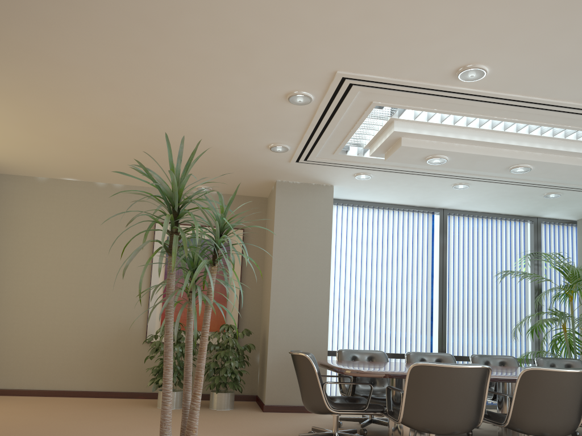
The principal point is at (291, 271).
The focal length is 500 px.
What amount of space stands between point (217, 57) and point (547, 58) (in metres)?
2.37

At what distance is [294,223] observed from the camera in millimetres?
6703

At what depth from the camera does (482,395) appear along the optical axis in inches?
151

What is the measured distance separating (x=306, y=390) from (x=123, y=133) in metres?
3.29

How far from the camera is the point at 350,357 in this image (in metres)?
5.83

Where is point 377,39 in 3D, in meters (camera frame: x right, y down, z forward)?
(0.59, -1.58, 3.42)

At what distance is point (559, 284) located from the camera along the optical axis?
26.8ft

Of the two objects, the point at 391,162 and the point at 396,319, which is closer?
the point at 391,162

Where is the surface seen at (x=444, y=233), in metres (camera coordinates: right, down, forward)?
(2.38, -0.58, 7.77)

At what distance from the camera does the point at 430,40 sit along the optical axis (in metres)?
3.39

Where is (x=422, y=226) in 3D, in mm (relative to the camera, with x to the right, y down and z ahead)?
(2069, -709, 7882)

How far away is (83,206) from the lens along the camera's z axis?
717cm

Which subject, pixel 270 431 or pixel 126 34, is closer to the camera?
pixel 126 34

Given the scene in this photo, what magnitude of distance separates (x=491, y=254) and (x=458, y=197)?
145 centimetres

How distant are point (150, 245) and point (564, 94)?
214 inches

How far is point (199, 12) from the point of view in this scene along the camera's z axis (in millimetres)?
3208

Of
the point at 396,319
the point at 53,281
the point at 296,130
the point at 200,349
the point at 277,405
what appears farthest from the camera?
the point at 396,319

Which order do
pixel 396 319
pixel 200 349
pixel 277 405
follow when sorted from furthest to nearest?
pixel 396 319
pixel 277 405
pixel 200 349

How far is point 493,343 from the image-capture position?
781cm

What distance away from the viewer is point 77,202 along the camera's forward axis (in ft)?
23.5

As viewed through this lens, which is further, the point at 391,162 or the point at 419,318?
the point at 419,318

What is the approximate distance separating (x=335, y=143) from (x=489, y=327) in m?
4.26

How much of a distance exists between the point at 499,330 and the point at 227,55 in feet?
20.1
